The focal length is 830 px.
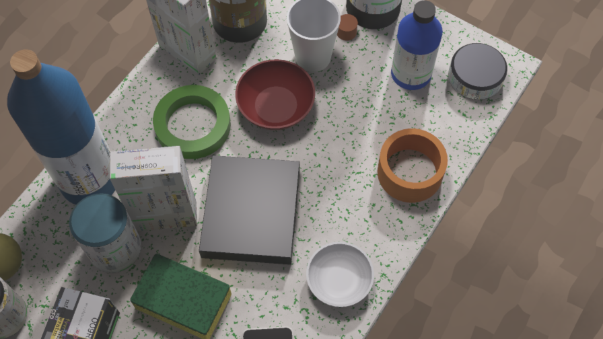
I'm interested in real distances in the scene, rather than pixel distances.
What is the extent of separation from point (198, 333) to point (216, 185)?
8.31 inches

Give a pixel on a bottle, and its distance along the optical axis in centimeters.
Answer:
[59,127], 98.5 centimeters

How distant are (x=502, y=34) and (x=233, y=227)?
4.655 ft

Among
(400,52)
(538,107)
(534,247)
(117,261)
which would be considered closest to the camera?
(117,261)

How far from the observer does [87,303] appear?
1.054 meters

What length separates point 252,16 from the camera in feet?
4.119

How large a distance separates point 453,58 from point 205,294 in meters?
0.514

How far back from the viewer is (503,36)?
2.309 meters

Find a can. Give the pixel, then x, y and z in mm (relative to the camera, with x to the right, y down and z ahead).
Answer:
(477,70), at (264, -148, 1240)

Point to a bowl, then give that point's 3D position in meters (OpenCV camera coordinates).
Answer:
[275,94], at (-0.039, -0.114, 1.260)

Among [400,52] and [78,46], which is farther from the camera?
[78,46]

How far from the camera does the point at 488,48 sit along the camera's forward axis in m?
1.257

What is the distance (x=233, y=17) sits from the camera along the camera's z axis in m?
1.245

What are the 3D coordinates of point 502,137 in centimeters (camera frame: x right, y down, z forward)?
(52.7, -8.4, 217.0)

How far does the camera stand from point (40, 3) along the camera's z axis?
7.763ft

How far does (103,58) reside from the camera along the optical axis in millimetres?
2282

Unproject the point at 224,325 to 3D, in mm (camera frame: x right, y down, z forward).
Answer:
(-103, 209, 1109)

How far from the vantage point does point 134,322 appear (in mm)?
1111

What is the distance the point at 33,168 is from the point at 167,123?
1.025 metres

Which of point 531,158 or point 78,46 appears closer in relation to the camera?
point 531,158
